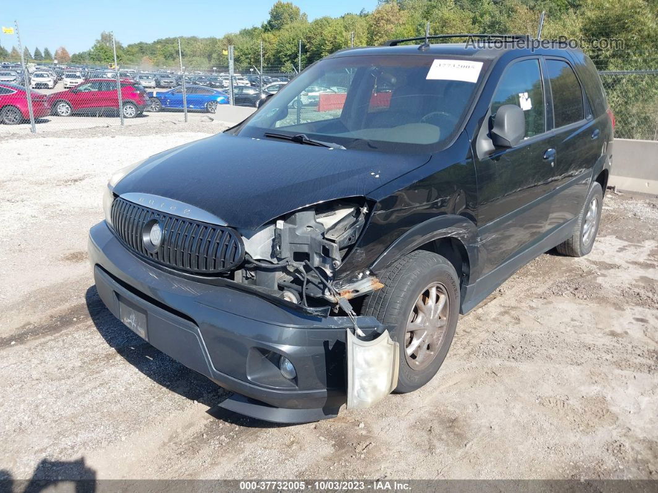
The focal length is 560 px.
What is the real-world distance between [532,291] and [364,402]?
10.3 ft

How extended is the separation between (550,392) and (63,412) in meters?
2.96

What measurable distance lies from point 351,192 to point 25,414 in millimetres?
2250

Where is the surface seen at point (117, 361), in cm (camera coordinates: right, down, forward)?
(-144, 78, 380)

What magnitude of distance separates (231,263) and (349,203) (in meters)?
0.68

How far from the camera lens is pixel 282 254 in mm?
2738

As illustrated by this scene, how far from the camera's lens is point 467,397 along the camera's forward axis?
3.45 metres

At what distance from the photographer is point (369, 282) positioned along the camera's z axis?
2.85 metres

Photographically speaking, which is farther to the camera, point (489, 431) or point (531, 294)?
point (531, 294)

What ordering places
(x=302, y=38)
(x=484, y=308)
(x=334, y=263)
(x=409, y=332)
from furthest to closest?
1. (x=302, y=38)
2. (x=484, y=308)
3. (x=409, y=332)
4. (x=334, y=263)

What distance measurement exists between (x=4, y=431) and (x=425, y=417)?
7.68 ft

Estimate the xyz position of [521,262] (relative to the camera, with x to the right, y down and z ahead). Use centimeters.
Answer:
(154, 13, 446)

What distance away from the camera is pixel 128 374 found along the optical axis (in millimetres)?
3643

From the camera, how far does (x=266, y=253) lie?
110 inches

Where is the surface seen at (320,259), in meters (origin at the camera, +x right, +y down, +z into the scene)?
(-0.04, 0.06, 2.75)

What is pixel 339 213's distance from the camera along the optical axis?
116 inches

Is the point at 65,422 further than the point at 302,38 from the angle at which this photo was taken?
No

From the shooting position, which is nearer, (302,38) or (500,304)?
(500,304)

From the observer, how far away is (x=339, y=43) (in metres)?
39.7

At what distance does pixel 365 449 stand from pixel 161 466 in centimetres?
106

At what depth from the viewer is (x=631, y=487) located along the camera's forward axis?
2.76 meters

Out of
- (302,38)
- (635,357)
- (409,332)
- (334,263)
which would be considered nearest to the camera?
(334,263)

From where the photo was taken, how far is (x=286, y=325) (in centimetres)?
252
